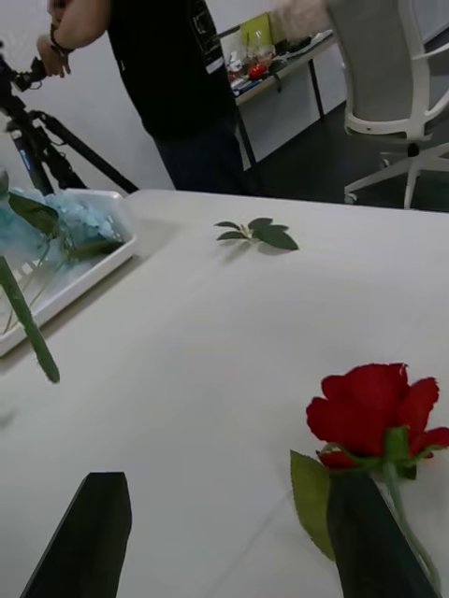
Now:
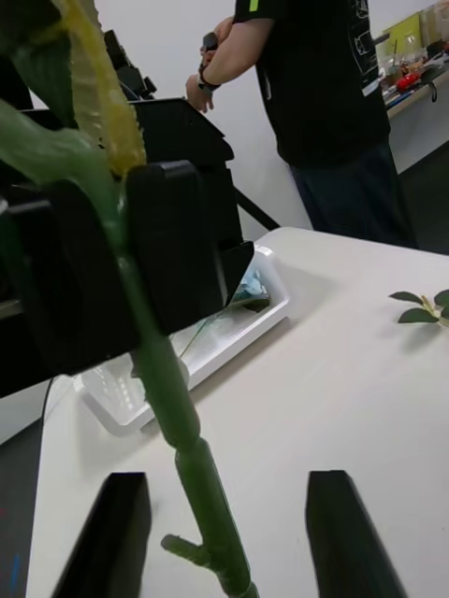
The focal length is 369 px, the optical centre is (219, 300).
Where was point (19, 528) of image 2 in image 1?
out of view
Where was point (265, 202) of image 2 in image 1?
[137, 180]
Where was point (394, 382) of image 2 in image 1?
[213, 285]
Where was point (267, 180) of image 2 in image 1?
[139, 158]
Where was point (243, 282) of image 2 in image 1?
[94, 224]
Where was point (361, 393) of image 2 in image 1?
[189, 297]
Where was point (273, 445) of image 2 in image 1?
[117, 347]
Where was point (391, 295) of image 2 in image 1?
[216, 224]
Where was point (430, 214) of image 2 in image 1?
[286, 193]
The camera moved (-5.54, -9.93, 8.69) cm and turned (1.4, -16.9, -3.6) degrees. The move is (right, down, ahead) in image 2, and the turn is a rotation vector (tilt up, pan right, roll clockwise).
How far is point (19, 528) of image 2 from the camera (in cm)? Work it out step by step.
Same point in image 1: out of view, so can't triangulate
Depth ≈ 165.7 cm
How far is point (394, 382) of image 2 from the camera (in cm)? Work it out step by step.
Same point in image 1: (213, 285)
Lens distortion: small
With the camera's turn undone = (213, 285) rotated by (-1.4, 16.9, 3.6) degrees = (325, 297)
Parallax in y = 297 - 382 = -85 px
Pixels from centre = 297 - 300 = -3 px
Depth = (focal length * move down - pixels from centre * move ahead) / parallax = (369 * (-9.93) - (-3) * 8.69) / (-85) = (-3664.17 - (-26.07)) / (-85) = -3638.1 / (-85) = 42.8 cm
